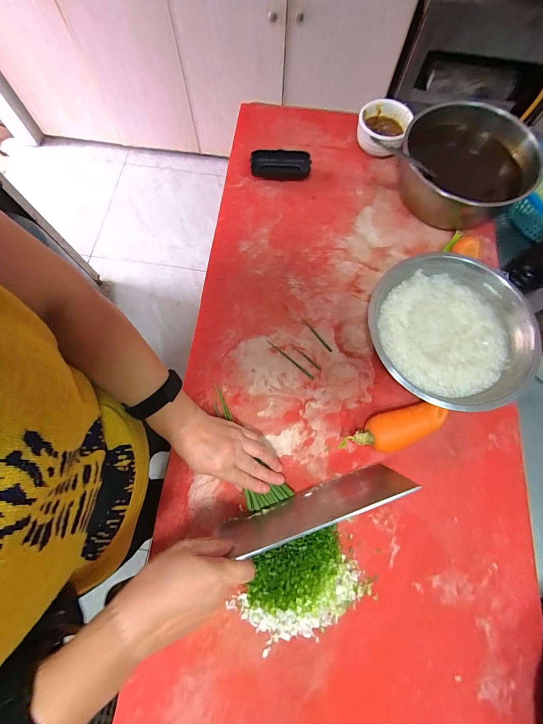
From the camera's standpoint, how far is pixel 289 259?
51.6 cm

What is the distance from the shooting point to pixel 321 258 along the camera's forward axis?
520mm

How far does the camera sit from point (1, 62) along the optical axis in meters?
1.221

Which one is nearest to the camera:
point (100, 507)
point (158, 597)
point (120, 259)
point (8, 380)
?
point (8, 380)

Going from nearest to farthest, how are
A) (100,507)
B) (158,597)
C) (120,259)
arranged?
(158,597) < (100,507) < (120,259)

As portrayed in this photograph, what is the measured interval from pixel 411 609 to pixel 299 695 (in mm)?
166

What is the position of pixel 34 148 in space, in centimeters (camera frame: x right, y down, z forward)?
(-121.6, -109.4, 151.9)

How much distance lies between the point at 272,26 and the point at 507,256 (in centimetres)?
112.9

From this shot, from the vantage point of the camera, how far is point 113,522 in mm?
324

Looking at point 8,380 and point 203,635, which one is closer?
point 8,380

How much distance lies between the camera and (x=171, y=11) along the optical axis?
1.031 meters

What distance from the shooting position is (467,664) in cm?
36.0

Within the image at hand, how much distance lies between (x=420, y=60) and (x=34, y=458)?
65.31 inches

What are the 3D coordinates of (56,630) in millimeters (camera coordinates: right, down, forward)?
(-177, 221, 244)

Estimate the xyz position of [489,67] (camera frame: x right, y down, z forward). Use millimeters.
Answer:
(760, -1026, 1035)

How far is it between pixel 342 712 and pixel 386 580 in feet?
0.474

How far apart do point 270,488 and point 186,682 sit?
9.16 inches

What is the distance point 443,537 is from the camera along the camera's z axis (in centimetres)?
39.8

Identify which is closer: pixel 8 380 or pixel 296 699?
pixel 8 380

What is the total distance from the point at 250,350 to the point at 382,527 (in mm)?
312

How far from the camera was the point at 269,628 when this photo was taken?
361 millimetres

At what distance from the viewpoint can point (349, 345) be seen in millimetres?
474

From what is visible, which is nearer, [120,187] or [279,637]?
[279,637]
